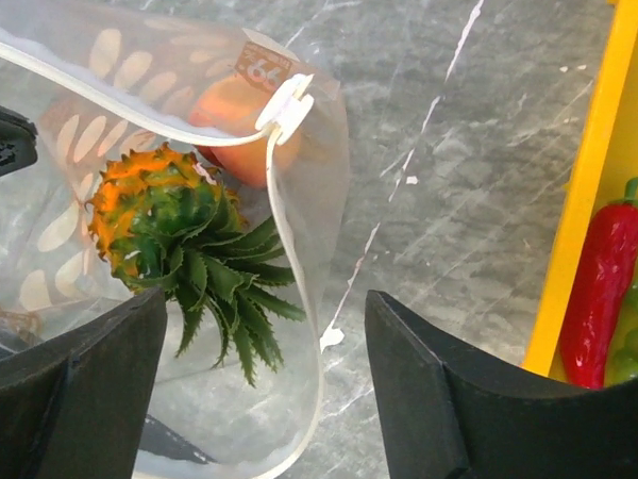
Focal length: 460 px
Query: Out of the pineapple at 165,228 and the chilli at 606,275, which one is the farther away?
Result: Probably the chilli.
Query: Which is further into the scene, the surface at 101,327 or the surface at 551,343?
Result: It would be the surface at 551,343.
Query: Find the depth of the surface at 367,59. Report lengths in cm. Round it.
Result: The depth is 35 centimeters.
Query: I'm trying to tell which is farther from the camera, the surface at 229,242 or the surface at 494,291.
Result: The surface at 494,291 is deeper.
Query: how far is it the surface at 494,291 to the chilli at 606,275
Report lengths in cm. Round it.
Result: Looks like 6 centimeters.
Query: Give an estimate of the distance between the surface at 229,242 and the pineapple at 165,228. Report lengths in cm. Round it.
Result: I get 3 centimeters.
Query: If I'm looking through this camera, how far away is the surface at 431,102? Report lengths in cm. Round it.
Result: Maybe 34 centimeters.
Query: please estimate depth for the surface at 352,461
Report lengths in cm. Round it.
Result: It's about 33 centimeters away.
